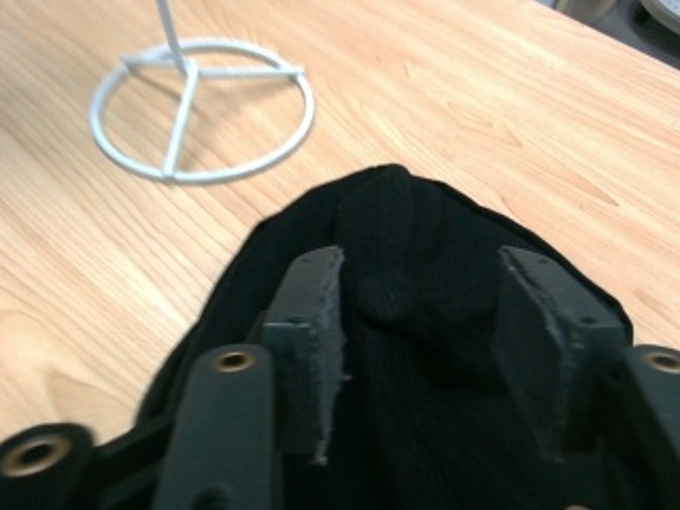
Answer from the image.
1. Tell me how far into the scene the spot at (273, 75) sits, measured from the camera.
32.4 cm
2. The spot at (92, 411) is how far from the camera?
19.6 cm
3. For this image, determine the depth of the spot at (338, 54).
34.8 cm
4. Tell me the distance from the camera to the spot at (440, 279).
21.4 cm
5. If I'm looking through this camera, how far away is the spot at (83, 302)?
22.4 cm
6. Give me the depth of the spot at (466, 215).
24.2 cm
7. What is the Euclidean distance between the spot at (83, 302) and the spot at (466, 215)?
19.1 cm
